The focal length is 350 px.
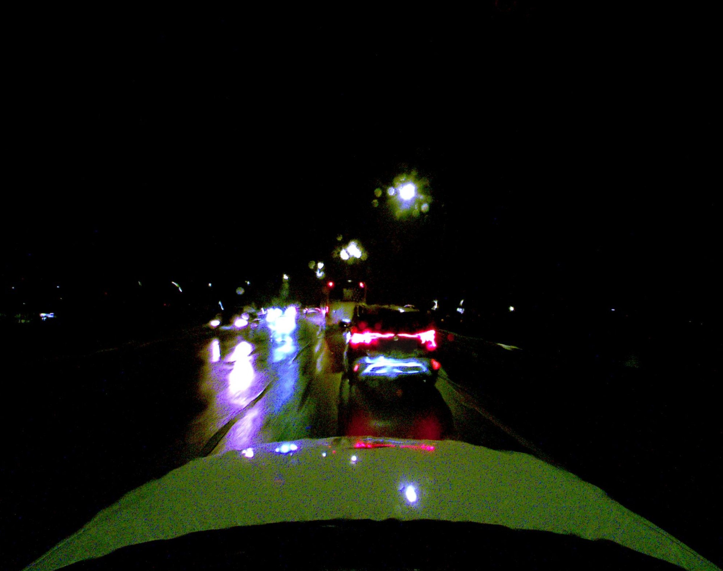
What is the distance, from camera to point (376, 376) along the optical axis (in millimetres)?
5644

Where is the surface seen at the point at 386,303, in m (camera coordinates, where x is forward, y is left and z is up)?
(6.14, -0.44, -0.31)

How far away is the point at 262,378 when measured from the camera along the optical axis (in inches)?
288

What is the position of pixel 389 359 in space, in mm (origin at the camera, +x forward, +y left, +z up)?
(5752, -465, -1197)

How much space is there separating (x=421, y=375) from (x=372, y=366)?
33.1 inches

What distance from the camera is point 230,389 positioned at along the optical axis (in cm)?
642

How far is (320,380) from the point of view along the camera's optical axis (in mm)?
7277

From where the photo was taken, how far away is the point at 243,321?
18386 millimetres

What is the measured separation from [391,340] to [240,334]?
1408 cm

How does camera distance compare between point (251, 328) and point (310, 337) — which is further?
point (251, 328)

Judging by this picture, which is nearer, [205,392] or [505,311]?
[205,392]

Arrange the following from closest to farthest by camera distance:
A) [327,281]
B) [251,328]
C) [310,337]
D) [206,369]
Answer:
[206,369] < [310,337] < [251,328] < [327,281]

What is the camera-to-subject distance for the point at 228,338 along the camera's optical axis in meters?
17.9

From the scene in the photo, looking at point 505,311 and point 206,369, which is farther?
point 505,311

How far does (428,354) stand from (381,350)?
799 mm

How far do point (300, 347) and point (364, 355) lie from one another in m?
7.27

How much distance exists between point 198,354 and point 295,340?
498 cm

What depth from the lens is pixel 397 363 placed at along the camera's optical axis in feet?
18.8

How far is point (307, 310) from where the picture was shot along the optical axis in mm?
54562

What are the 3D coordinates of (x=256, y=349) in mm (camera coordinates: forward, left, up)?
(12083, 3626, -2197)

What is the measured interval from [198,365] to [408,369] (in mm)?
6012

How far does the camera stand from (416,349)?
19.3 feet

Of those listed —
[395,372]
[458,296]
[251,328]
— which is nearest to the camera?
[395,372]
